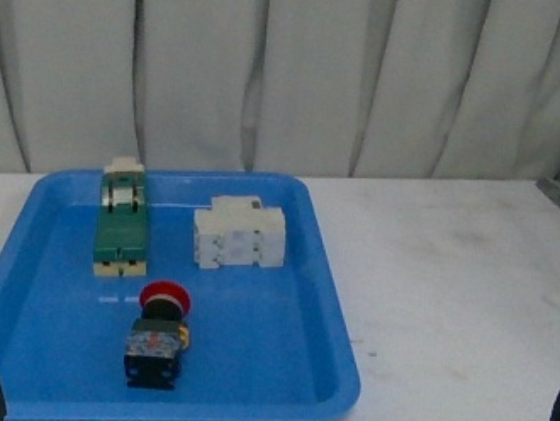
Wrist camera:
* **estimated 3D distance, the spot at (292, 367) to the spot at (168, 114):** 318 mm
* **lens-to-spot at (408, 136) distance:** 738 mm
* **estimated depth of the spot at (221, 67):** 672 mm
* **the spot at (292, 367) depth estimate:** 494 mm
